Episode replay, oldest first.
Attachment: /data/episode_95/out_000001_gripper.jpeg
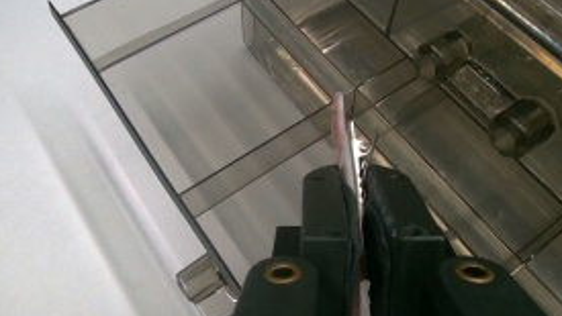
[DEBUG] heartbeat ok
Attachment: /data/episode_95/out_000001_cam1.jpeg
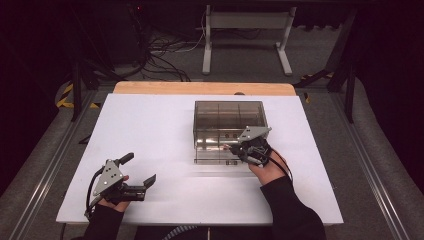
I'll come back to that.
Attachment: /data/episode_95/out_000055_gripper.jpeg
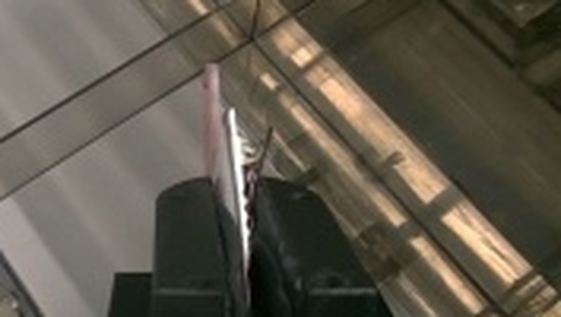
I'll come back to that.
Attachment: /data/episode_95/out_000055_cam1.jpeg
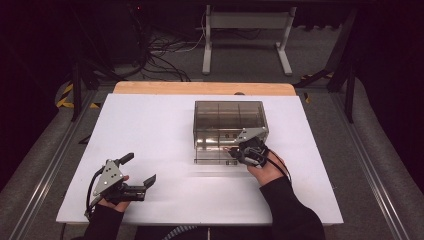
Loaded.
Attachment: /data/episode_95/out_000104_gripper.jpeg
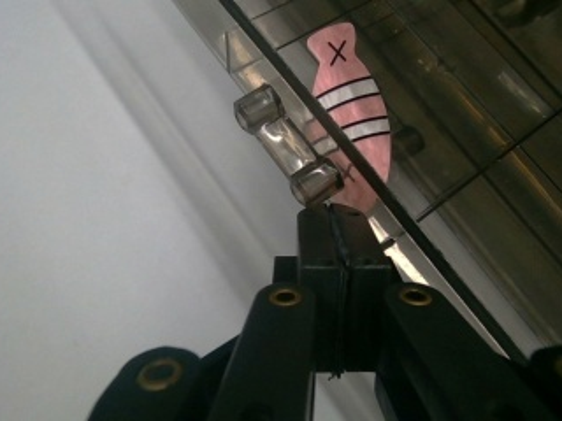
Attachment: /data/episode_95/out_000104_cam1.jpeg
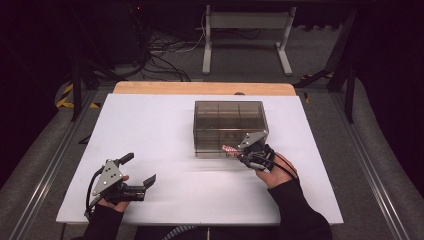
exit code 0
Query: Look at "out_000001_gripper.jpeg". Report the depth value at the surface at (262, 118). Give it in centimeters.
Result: About 20.2 cm.
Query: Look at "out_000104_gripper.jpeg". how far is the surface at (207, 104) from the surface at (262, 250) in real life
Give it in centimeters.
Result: I get 6.6 cm.
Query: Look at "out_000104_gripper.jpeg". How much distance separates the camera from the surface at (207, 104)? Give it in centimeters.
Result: Looks like 16.1 cm.
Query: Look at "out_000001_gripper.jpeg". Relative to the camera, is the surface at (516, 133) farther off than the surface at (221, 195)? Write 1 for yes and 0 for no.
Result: 0
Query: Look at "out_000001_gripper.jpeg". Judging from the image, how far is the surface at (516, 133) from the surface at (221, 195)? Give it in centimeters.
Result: My estimate is 11.9 cm.
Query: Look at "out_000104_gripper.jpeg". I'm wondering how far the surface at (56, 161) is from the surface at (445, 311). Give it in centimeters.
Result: Around 14.6 cm, point to point.
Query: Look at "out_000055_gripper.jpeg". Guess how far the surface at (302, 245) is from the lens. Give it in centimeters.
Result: The camera is 8.3 cm from the surface at (302, 245).
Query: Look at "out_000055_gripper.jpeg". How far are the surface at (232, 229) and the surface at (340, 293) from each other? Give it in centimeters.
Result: That's roughly 2.0 cm.
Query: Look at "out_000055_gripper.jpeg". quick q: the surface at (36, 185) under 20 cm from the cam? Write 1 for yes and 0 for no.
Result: 1
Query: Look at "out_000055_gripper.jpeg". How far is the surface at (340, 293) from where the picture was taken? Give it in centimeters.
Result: Approximately 7.4 cm.
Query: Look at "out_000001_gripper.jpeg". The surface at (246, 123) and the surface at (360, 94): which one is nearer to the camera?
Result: the surface at (360, 94)
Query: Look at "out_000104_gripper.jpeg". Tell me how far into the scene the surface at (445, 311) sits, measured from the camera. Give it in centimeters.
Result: It's 6.4 cm away.
